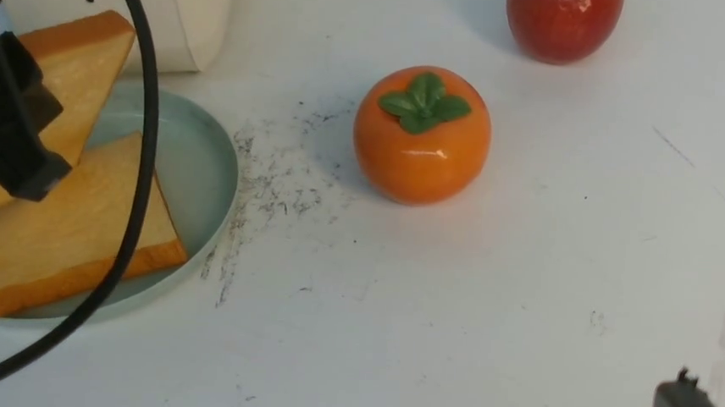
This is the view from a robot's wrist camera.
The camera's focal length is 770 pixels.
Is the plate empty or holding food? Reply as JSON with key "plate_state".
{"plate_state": "holding food"}

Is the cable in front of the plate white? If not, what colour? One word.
Black

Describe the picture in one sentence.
A white, scuffed surface holds an orange persimmon with green leaves, a red round fruit at the top edge, and a plate of bread slices on the left, with a black cable and dark gripper part in front.

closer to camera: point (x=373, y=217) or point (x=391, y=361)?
point (x=391, y=361)

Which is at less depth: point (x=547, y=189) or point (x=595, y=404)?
point (x=595, y=404)

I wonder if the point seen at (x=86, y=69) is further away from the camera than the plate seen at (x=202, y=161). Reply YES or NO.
NO

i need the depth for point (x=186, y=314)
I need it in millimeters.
436 millimeters

